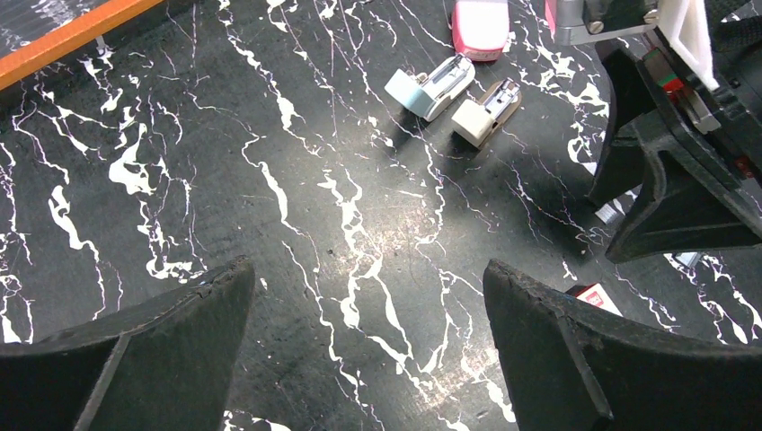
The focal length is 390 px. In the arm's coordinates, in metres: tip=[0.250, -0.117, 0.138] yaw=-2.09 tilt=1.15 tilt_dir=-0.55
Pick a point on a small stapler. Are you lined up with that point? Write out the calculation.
Small stapler: pixel (424, 92)
Where the gripper would land if lowered vertically: (360, 293)
Gap right in the image ≈ 0.039 m
Gap up in the image ≈ 0.120 m
Image right, in the arm's axes = (cos(yaw), sin(yaw)) = (cos(-2.09), sin(-2.09)) = (-0.496, -0.868)
Image up, in the arm's axes = (-sin(yaw), cos(yaw)) = (0.868, -0.496)
Move = gap right * image right + gap up * image up = 0.039 * (-0.496, -0.868) + 0.120 * (0.868, -0.496) = (0.085, -0.093) m
Target = tip + move = (0.250, -0.117) + (0.085, -0.093) = (0.335, -0.210) m
Length of the move = sqrt(0.085^2 + (-0.093)^2) = 0.126 m
Lined up (within 0.02 m)? 0.126 >= 0.02, so no
